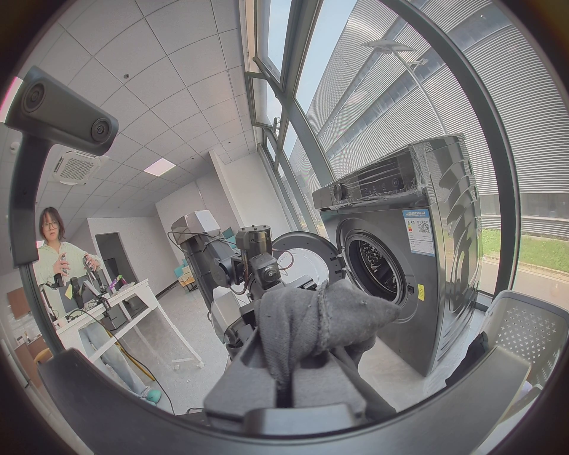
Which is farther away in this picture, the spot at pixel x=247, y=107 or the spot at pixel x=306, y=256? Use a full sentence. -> Of the spot at pixel x=247, y=107 and the spot at pixel x=306, y=256, the one farther from the camera is the spot at pixel x=247, y=107.
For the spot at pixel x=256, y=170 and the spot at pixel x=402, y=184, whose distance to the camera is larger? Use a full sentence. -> Of the spot at pixel x=256, y=170 and the spot at pixel x=402, y=184, the camera is farther from the spot at pixel x=256, y=170.
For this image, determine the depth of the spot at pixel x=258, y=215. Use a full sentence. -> Relative to the camera, the spot at pixel x=258, y=215 sits at a depth of 4.65m.
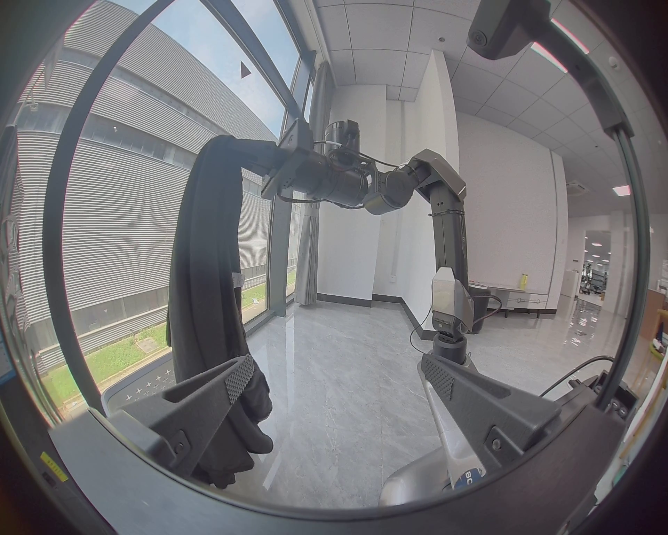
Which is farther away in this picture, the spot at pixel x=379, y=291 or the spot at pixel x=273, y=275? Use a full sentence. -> Of the spot at pixel x=379, y=291 and the spot at pixel x=273, y=275, the one farther from the camera is the spot at pixel x=379, y=291.
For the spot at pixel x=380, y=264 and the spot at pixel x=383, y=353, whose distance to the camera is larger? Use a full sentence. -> Of the spot at pixel x=380, y=264 and the spot at pixel x=383, y=353, the camera is farther from the spot at pixel x=380, y=264.
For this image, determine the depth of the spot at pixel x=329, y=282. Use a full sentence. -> Relative to the camera, the spot at pixel x=329, y=282 sits at a depth of 2.06m.
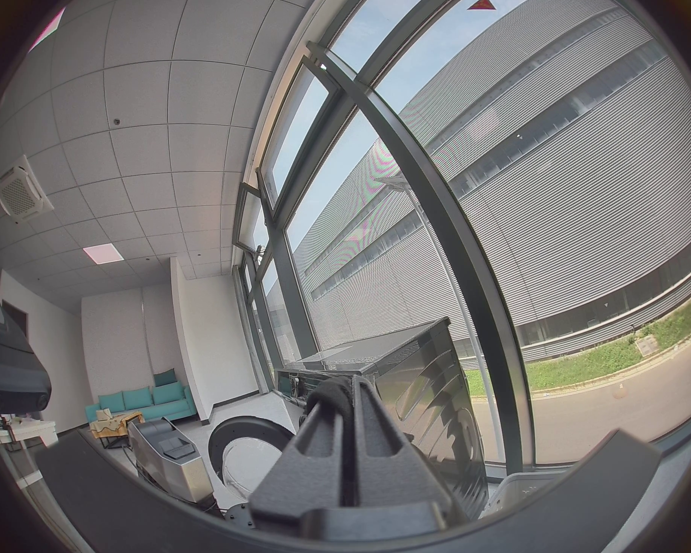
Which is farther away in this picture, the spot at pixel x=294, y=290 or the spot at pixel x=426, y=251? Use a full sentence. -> Of the spot at pixel x=294, y=290 and the spot at pixel x=426, y=251, the one farther from the camera is the spot at pixel x=294, y=290.
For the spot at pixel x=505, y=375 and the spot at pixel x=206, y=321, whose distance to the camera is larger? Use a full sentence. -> Of the spot at pixel x=505, y=375 and the spot at pixel x=206, y=321, the camera is farther from the spot at pixel x=206, y=321.
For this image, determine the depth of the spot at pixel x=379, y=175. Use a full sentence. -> Relative to the camera, the spot at pixel x=379, y=175 sits at a depth of 0.92m.
